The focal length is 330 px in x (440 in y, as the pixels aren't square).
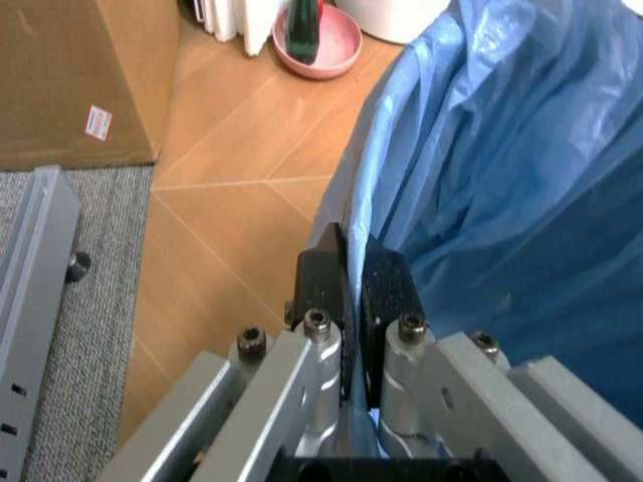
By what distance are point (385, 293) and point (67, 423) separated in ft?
1.582

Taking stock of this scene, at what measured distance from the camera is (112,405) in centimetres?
42.1

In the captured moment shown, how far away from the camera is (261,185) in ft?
1.948

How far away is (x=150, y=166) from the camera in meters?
0.589

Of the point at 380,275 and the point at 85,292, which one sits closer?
the point at 380,275

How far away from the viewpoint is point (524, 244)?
0.702 ft

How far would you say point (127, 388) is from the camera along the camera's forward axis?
0.431 metres

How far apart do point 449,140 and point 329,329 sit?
0.123 m

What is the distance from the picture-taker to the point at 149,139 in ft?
1.811

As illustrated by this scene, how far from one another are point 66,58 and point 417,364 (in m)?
0.560

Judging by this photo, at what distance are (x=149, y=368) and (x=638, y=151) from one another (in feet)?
1.686

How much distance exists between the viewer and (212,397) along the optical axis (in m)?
0.075

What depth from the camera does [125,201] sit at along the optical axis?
55.4 centimetres

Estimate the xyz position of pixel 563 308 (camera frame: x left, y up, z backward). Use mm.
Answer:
(-169, -34, -222)

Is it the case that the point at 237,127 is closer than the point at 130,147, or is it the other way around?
the point at 130,147

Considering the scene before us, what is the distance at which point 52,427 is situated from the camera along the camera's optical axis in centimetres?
40.3

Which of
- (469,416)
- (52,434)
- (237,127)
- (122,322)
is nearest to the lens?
(469,416)

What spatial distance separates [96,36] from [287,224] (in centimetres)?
33.3

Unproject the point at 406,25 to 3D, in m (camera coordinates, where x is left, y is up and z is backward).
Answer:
(-0.217, 0.398, -0.793)

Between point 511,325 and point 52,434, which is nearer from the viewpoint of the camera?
point 511,325

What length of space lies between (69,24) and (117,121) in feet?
0.389

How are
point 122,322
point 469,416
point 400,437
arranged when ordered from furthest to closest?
point 122,322
point 400,437
point 469,416

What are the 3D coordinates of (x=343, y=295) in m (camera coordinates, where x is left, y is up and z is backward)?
(-0.008, -0.012, -0.099)
